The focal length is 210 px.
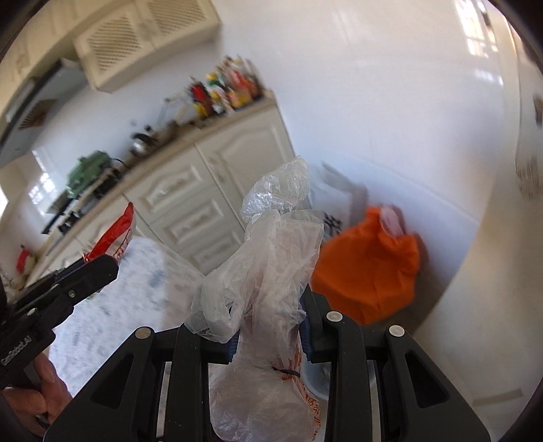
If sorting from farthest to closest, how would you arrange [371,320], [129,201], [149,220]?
[149,220] → [129,201] → [371,320]

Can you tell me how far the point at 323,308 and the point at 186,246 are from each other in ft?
3.488

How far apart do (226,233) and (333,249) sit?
2.140ft

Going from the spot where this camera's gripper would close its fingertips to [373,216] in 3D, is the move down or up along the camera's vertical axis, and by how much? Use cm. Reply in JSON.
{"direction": "up", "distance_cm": 5.6}

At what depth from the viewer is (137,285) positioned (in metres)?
0.343

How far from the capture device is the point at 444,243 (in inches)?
15.47

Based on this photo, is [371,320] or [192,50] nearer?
[371,320]

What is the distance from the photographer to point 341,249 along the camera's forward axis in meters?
0.587

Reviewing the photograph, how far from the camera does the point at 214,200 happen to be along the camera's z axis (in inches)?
38.64

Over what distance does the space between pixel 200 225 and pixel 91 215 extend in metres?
0.574

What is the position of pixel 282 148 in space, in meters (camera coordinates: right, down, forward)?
(0.082, -0.367, 0.982)

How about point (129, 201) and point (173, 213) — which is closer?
point (129, 201)

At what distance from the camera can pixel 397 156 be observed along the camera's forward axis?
427mm

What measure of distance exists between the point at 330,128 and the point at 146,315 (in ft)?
2.349

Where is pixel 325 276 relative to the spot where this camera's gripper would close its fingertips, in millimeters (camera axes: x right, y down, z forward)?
(176, 123, 464)

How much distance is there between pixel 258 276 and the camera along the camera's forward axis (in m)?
0.096

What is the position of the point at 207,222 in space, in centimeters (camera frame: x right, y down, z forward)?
(-29.4, -0.1, 102.7)

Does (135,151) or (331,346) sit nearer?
(331,346)

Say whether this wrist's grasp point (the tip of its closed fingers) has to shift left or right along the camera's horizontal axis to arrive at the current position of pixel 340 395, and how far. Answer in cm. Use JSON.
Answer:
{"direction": "right", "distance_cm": 2.0}

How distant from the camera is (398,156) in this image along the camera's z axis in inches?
16.80

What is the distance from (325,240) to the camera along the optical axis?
82.9 cm

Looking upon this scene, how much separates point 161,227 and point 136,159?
1.622 feet

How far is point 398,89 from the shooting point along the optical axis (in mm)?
305

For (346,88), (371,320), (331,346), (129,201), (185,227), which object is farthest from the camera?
(185,227)

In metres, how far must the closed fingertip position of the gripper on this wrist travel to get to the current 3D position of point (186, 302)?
0.254

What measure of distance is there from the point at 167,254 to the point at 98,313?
22.9cm

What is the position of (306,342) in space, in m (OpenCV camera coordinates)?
(0.016, 0.047, 0.072)
